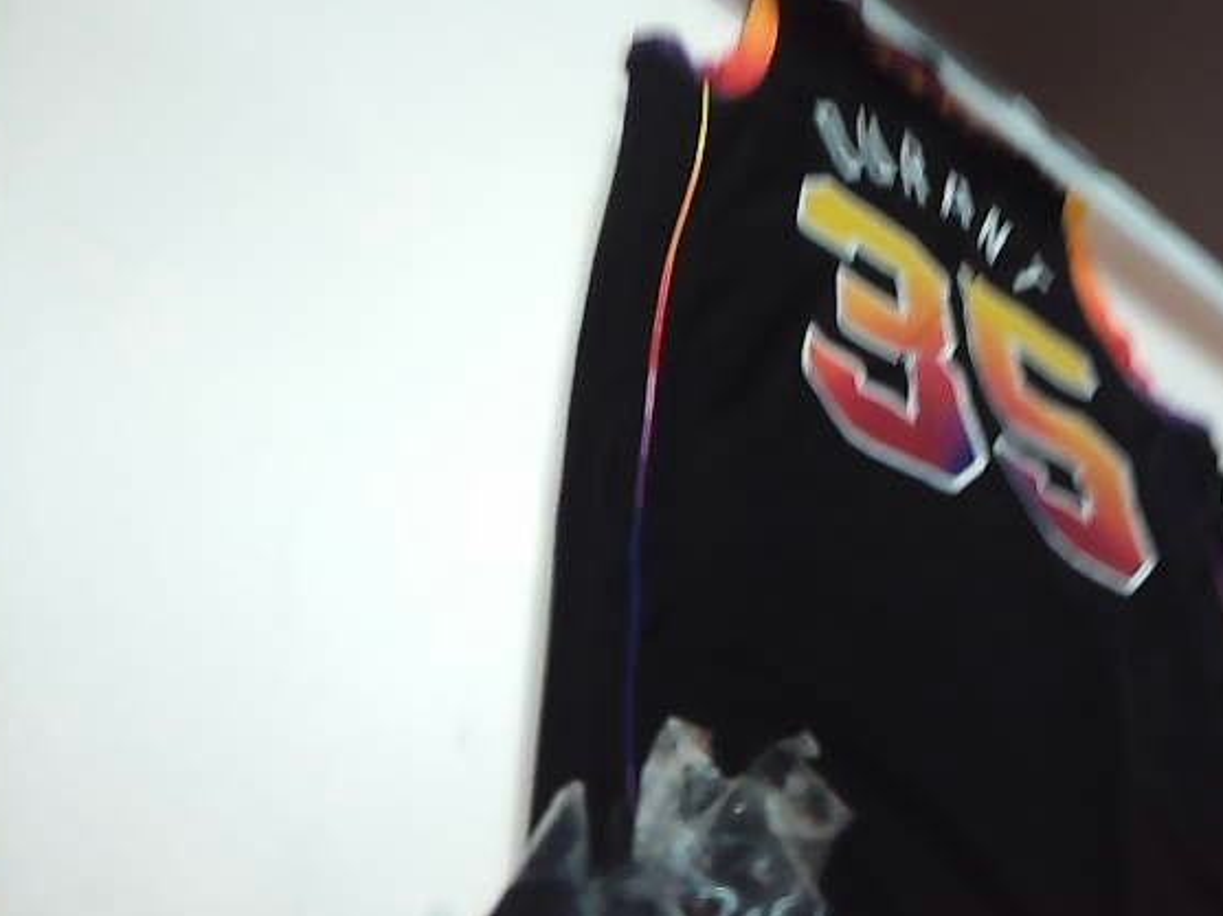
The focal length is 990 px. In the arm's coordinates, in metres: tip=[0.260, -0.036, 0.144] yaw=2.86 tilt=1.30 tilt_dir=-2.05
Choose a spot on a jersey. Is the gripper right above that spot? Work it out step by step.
Jersey: pixel (883, 504)
Spot straight below the gripper: below the picture
Offset right in the picture ≈ 0.181 m
Offset up in the picture ≈ 0.200 m
Picture right, in the arm's axes = (cos(yaw), sin(yaw)) = (cos(2.86), sin(2.86)) = (-0.961, 0.278)
Picture up, in the arm's axes = (-sin(yaw), cos(yaw)) = (-0.278, -0.961)
Move = offset right × picture right + offset up × picture up = 0.181 × (-0.961, 0.278) + 0.200 × (-0.278, -0.961) = (-0.230, -0.142) m
New position = tip + move = (0.260, -0.036) + (-0.230, -0.142) = (0.030, -0.178) m
Length of the move = √((-0.230)² + (-0.142)²) = 0.270 m
Lined up (within 0.02 m)? 0.270 ≥ 0.02, so no
